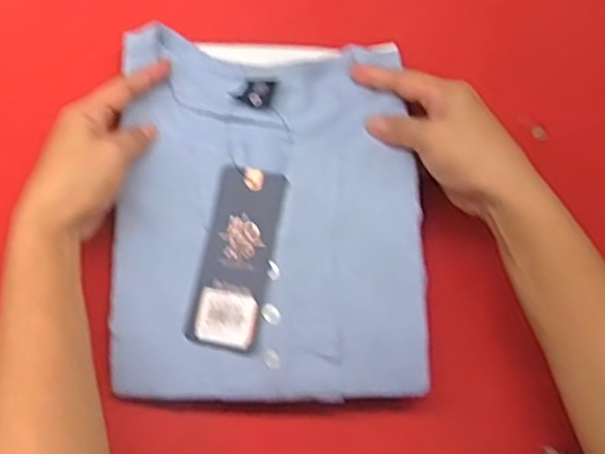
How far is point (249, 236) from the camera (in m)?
0.458
